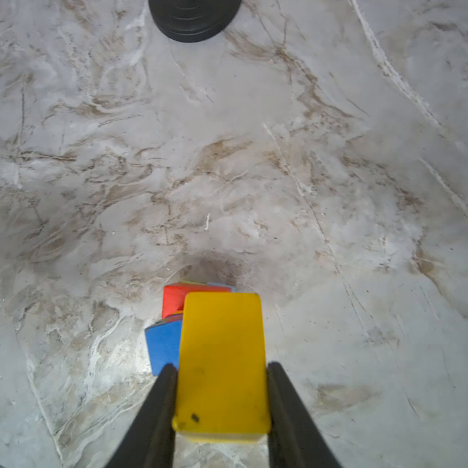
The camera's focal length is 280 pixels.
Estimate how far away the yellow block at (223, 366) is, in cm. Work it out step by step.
Real size ≈ 2.8 cm
Edge pixels: (179, 366), (266, 366)
Size in pixels = 266 - 179 = 87 px
Depth = focal length * real size / size in pixels = 280 * 2.8 / 87 = 9.0 cm
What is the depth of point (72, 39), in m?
0.36
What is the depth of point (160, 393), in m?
0.08
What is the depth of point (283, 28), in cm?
31.2
